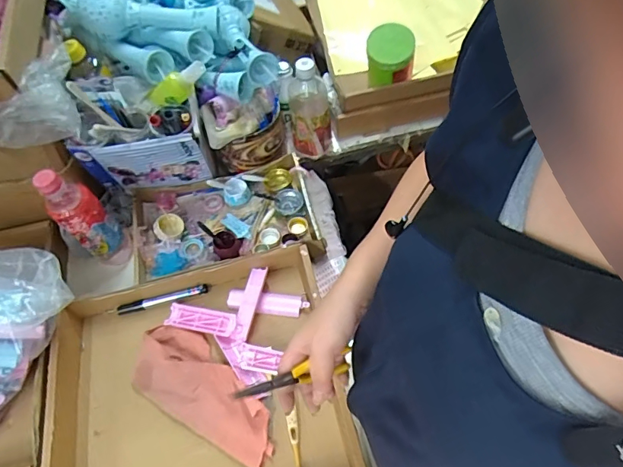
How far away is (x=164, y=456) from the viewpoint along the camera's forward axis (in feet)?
1.952

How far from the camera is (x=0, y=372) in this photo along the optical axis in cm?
57.5

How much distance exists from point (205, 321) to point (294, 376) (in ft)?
0.877

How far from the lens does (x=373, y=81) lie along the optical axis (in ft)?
2.630

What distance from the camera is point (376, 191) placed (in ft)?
3.797

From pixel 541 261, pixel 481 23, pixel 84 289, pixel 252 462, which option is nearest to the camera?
pixel 541 261

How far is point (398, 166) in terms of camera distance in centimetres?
116.8

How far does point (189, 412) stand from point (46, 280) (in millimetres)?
251

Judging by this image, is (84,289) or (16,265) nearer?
(16,265)

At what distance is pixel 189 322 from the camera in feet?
2.230

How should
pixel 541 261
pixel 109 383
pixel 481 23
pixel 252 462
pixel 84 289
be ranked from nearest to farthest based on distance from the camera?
pixel 541 261 < pixel 481 23 < pixel 252 462 < pixel 109 383 < pixel 84 289

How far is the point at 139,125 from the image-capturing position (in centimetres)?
72.4

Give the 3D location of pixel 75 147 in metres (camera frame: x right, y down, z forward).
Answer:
(-0.333, -0.122, 0.651)

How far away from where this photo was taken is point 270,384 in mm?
453

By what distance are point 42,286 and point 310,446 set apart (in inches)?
15.26

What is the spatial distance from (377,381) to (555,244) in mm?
205

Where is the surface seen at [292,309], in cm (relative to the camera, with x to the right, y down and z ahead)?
(-2.8, 11.6, 68.8)

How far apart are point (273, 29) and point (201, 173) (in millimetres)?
328

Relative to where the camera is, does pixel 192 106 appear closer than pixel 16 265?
No

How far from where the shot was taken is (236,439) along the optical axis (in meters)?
0.594

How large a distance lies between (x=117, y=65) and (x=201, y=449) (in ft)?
1.939

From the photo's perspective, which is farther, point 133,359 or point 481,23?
point 133,359

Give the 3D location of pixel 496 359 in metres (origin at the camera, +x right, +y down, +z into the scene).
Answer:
(0.101, 0.069, 0.242)
